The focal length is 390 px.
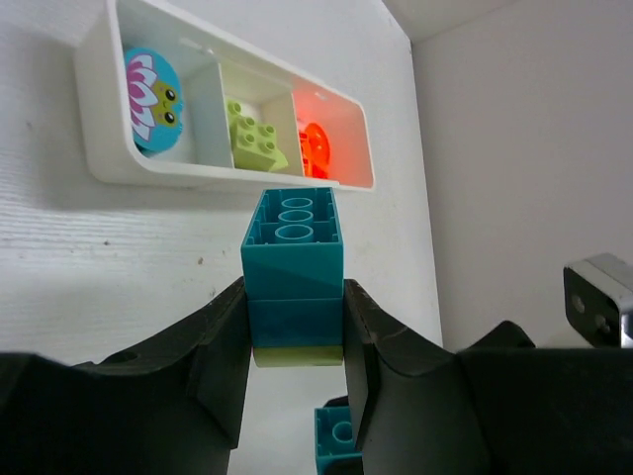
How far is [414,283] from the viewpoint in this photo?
2.129ft

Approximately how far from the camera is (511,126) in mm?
735

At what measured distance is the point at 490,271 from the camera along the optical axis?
73.4cm

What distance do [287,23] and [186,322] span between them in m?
0.422

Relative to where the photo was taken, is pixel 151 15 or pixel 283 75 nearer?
pixel 151 15

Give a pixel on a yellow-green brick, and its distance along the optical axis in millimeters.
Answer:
(293, 356), 134 millimeters

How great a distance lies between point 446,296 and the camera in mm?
776

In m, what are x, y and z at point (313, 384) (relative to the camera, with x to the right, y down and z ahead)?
(-0.006, 0.140, 0.383)

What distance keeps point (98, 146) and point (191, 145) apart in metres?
0.085

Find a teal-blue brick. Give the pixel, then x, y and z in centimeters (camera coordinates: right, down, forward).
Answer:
(293, 268), at (-0.8, 0.8, 12.0)

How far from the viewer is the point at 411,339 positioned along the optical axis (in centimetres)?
8.6

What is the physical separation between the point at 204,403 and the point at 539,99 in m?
0.825

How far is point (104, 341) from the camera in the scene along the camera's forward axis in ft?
0.731

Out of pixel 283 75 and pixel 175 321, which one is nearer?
pixel 175 321

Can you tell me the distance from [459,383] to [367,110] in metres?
0.582

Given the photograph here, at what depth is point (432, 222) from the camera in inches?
31.76

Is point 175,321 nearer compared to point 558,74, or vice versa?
point 175,321

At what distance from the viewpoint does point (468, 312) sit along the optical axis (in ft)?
2.459

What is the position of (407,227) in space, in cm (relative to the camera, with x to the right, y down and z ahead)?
(15.1, -2.7, 65.6)
